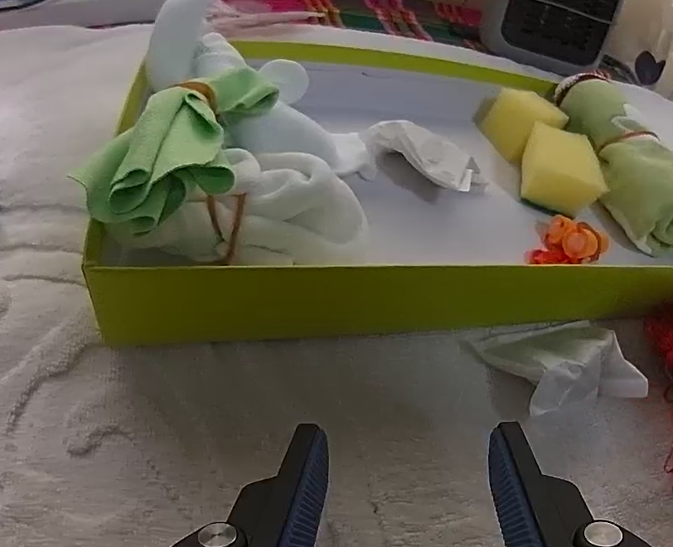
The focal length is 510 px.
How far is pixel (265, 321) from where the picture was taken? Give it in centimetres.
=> Its depth is about 14.9 cm.
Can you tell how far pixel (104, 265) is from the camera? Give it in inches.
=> Looks like 5.5 in.
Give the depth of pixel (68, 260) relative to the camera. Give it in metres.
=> The camera is 0.170 m from pixel (68, 260).
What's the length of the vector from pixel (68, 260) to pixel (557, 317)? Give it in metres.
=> It comes to 0.181 m.
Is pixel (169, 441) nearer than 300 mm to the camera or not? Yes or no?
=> yes
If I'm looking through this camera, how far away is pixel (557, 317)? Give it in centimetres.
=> That's 17.5 cm.
